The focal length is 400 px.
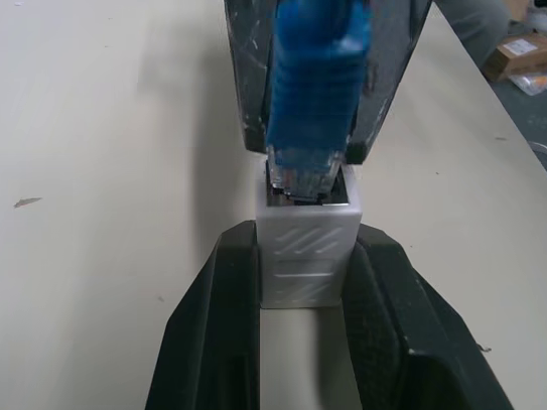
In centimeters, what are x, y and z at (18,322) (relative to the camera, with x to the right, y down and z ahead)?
(-6.6, 3.0, 10.1)

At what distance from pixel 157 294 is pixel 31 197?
0.058 metres

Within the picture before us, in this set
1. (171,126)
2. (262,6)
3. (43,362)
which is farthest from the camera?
(171,126)

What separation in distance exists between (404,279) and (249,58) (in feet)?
0.156

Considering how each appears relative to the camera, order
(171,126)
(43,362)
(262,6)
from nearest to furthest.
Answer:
(262,6) < (43,362) < (171,126)

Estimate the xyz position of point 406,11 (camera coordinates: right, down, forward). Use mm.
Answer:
(22, -33, 66)

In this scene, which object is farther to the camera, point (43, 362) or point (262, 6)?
point (43, 362)

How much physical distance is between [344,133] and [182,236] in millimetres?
70

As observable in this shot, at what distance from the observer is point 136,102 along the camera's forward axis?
0.162 m

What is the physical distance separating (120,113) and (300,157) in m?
0.116

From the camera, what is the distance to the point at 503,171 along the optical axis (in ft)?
0.486

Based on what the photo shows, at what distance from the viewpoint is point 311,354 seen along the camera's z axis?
0.096m

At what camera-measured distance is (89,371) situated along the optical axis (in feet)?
0.310

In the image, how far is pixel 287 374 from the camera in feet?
0.304

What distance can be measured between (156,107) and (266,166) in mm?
98

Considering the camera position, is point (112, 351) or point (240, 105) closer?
point (240, 105)

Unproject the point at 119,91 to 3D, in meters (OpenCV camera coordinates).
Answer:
(-0.066, -0.049, 0.167)

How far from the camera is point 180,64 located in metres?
0.183

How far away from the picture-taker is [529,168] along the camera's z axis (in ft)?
0.497

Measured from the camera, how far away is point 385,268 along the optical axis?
7.3 centimetres

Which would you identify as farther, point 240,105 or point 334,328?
point 334,328

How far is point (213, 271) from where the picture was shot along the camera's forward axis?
0.237 ft

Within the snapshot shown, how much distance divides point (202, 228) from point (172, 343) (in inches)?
2.31
